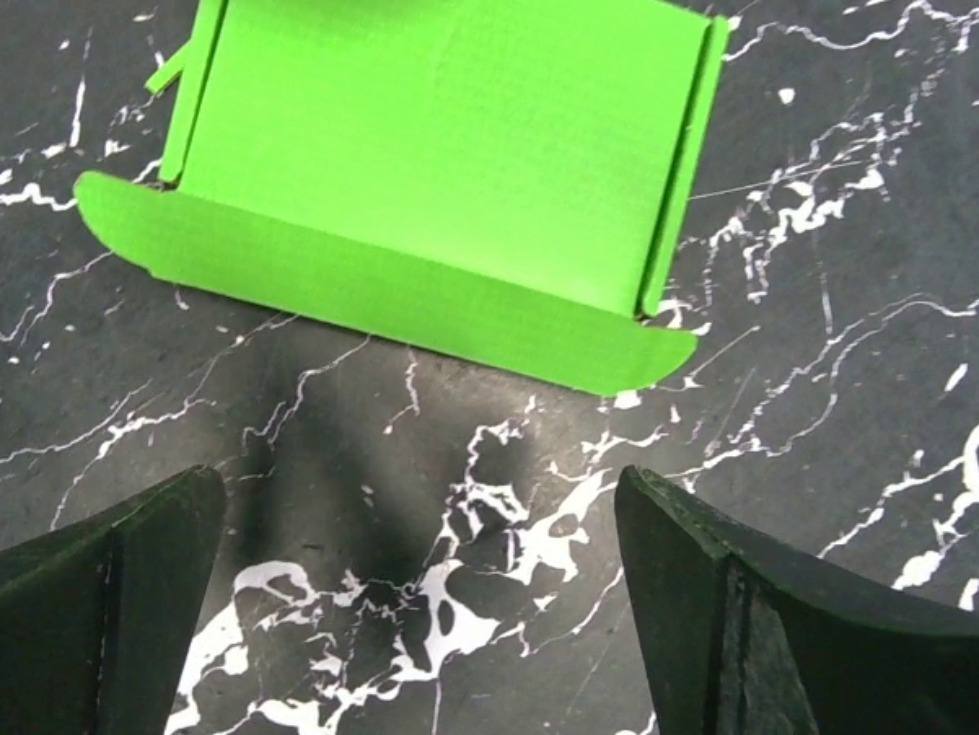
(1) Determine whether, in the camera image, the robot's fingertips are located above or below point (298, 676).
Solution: above
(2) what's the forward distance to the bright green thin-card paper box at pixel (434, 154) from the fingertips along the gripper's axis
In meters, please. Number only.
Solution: 0.078
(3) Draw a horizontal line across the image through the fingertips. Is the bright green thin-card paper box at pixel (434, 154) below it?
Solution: no
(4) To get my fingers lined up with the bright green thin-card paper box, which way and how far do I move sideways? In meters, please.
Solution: 0.004 right
